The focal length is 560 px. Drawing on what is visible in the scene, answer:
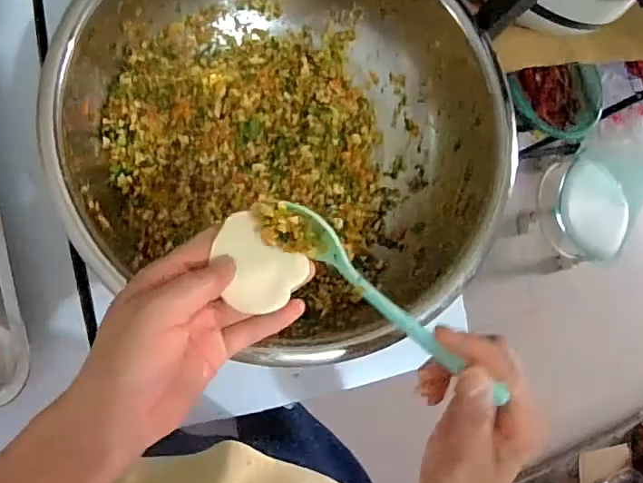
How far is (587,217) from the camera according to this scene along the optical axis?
1.37 metres

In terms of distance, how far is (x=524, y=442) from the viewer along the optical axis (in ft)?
4.33

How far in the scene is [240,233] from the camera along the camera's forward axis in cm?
31.8

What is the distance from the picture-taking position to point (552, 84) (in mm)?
967

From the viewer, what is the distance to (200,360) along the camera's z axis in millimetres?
299

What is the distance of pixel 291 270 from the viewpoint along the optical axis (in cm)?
32.7

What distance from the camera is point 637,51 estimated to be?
563 millimetres

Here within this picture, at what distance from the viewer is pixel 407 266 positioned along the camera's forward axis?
45.4 cm

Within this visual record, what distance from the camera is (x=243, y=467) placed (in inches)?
14.95
